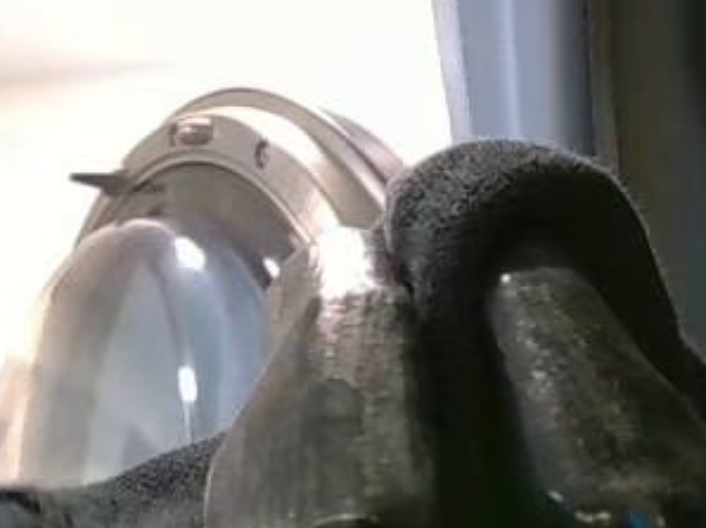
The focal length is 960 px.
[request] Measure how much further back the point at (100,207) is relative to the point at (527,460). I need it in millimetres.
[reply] 421 mm.
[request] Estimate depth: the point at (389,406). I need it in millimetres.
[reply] 63 mm.
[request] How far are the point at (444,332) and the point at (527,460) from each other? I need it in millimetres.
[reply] 14 mm.
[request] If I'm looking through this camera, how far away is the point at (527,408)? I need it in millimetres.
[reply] 64 mm.
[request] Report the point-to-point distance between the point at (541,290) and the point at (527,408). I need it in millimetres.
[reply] 12 mm.
